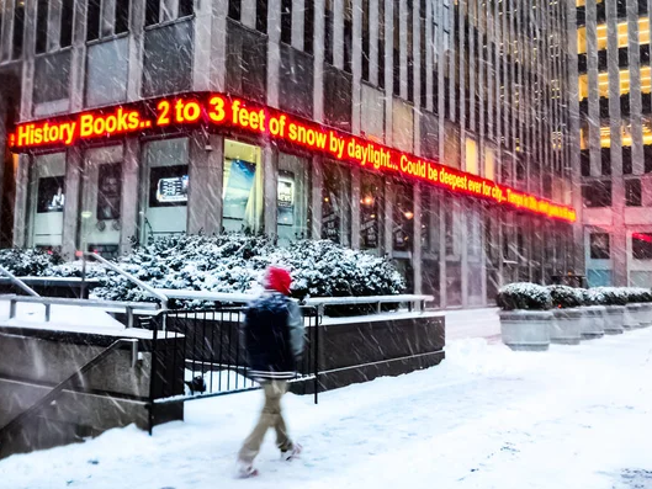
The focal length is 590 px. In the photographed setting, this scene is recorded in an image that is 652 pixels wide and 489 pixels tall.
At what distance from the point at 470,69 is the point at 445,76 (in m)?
3.41

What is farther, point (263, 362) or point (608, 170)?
point (608, 170)

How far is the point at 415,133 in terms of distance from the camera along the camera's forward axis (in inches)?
1153

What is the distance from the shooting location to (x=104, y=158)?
20.8 metres

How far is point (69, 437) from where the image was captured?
25.0 feet

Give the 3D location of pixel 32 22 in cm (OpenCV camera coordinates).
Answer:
(-1142, -864, 2268)

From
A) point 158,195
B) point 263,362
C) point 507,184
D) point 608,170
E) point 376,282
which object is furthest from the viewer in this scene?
point 608,170

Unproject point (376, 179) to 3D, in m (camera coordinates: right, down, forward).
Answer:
(2.27, -2.93, 26.46)

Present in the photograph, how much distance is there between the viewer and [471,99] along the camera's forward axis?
35.0 metres

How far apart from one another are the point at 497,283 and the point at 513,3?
20295 mm

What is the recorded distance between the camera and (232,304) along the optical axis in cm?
1045

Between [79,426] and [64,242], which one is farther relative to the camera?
[64,242]

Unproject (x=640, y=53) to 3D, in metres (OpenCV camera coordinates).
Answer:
(28.68, -17.44, 54.30)

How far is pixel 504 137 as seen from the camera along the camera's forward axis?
3862 centimetres

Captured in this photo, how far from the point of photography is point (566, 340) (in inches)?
660

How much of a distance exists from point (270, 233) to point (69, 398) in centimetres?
1272

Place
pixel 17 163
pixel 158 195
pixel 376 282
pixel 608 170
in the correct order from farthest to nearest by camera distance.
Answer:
pixel 608 170 > pixel 17 163 > pixel 158 195 > pixel 376 282

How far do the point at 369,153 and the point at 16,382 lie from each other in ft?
57.1

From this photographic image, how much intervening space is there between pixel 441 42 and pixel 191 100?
19.5 m

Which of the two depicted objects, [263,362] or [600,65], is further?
[600,65]

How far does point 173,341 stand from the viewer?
708 centimetres

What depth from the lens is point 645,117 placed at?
53.3m

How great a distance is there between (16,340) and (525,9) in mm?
44123
